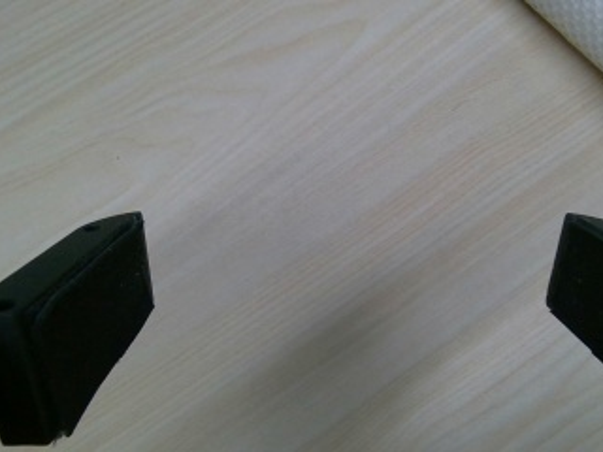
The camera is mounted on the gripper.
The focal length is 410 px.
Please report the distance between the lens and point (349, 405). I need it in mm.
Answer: 148 millimeters
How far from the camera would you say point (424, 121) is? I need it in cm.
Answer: 17.3 centimeters
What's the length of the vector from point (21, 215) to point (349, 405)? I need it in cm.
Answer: 15.7 centimeters
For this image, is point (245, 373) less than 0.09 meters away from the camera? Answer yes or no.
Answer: no
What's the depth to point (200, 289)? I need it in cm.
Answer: 16.4 centimeters
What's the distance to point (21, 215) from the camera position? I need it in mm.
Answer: 179 millimeters
